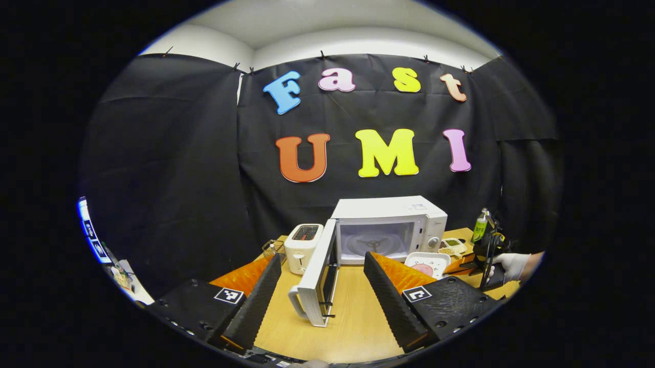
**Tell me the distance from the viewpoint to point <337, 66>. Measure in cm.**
74.9cm

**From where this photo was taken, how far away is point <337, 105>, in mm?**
794mm

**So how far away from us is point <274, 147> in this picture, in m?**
0.851m

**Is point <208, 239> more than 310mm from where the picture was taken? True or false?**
true

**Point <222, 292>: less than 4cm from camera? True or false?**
false

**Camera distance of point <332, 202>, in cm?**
84.7cm

